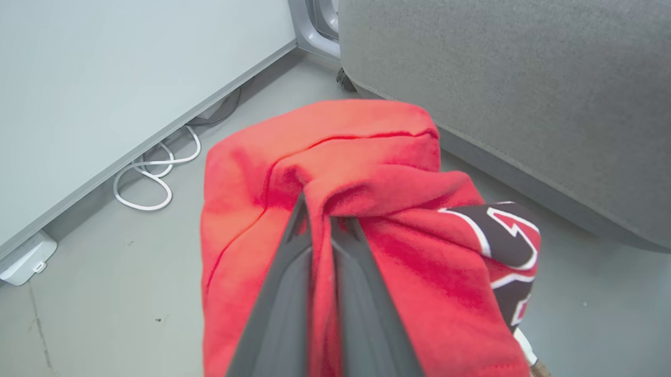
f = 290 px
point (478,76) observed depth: 13 in
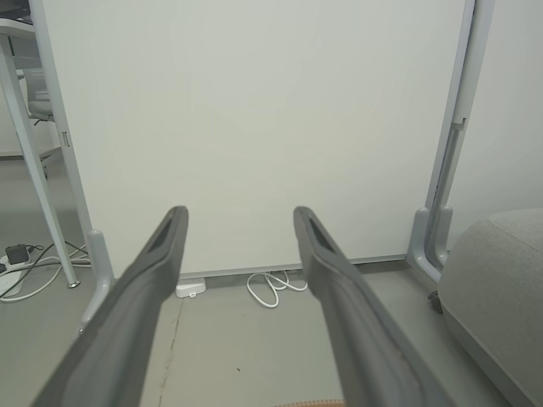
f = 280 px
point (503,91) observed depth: 30 in
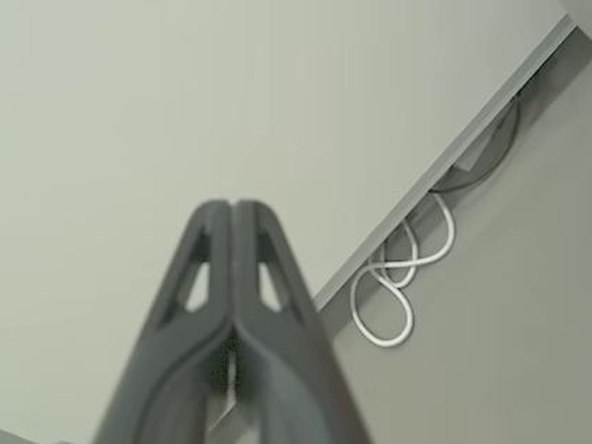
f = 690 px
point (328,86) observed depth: 30 in
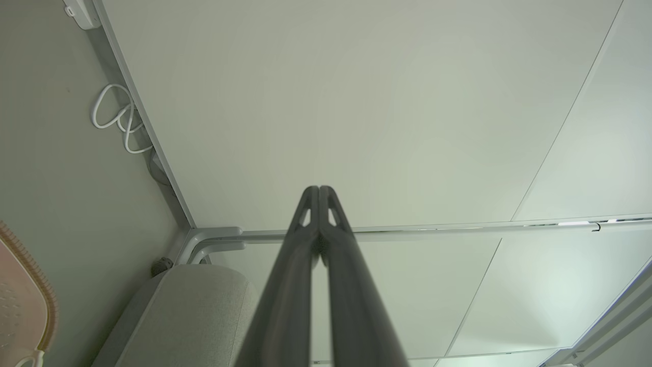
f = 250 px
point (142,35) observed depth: 22 in
